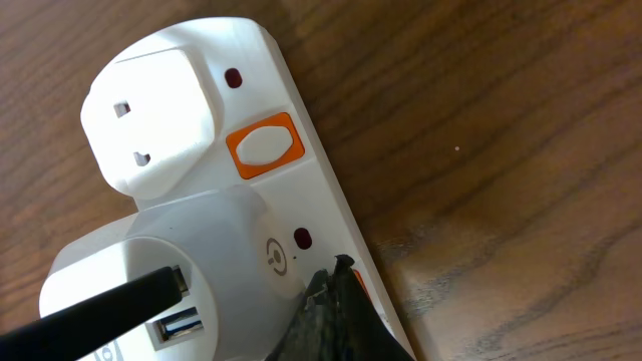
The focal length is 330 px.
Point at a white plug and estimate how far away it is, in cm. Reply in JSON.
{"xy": [147, 113], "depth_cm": 10.4}
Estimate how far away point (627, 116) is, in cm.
9.8
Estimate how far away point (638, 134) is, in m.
0.097
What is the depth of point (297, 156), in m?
0.103
